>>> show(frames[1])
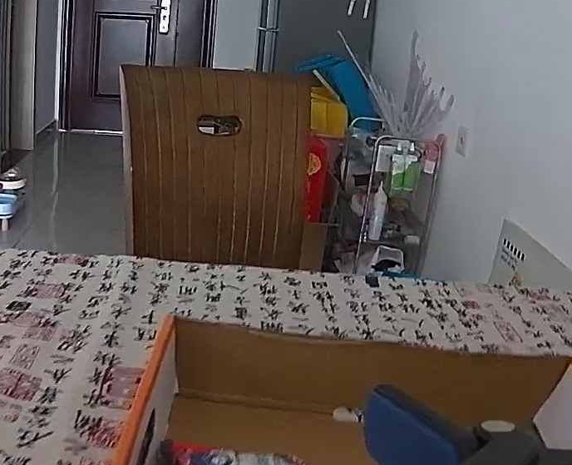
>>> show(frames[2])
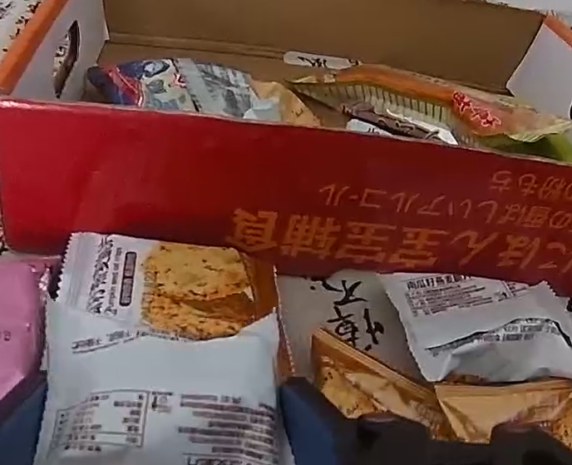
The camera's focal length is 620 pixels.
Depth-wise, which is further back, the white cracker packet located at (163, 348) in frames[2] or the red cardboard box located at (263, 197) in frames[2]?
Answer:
the red cardboard box
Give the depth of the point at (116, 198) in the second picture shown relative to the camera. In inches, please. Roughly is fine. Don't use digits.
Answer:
eight inches
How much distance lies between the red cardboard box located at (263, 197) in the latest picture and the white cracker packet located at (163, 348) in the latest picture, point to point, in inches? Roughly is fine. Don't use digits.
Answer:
three inches
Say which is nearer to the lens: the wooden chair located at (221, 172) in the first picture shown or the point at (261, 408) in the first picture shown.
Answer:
the point at (261, 408) in the first picture shown
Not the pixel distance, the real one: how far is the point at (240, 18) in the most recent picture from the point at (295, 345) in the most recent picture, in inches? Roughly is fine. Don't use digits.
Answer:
ten inches
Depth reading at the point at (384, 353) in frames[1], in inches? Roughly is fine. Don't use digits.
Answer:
seventeen inches
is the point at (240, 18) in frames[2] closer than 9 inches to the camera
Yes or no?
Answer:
no
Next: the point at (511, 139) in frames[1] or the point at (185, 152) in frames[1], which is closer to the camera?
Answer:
the point at (185, 152) in frames[1]
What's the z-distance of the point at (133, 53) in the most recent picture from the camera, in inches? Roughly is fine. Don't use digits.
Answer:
fifteen inches
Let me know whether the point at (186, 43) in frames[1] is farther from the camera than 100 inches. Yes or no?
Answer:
yes
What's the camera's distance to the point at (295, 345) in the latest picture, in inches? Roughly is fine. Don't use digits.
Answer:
nine inches
